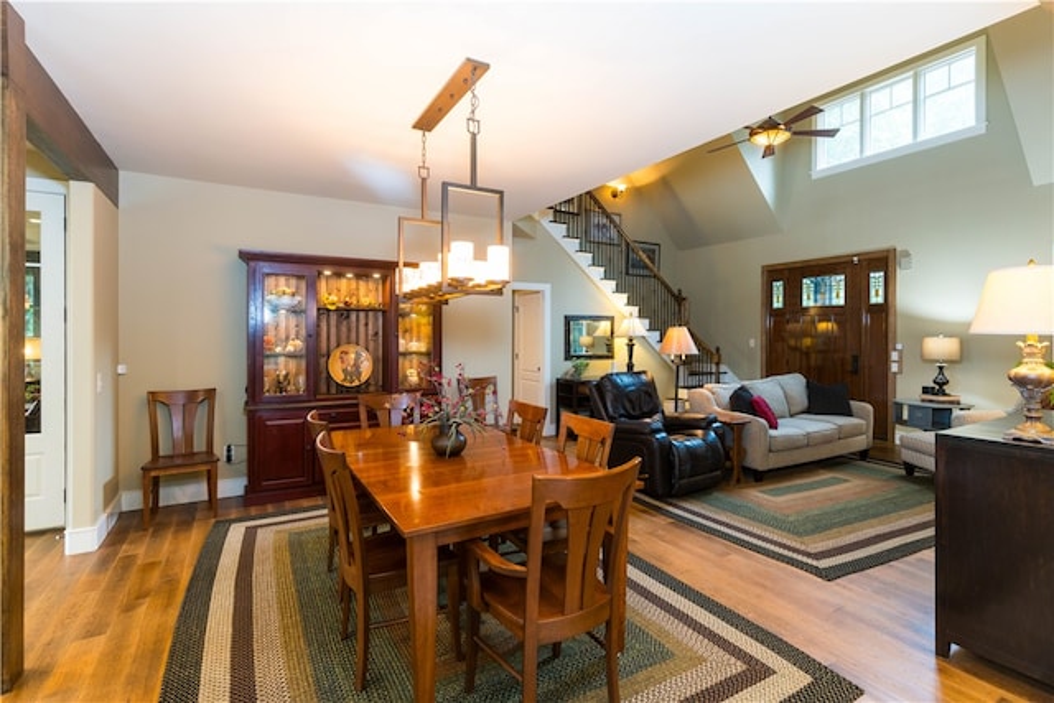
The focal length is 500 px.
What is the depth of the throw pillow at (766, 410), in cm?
482.4
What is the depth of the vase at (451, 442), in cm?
255.7
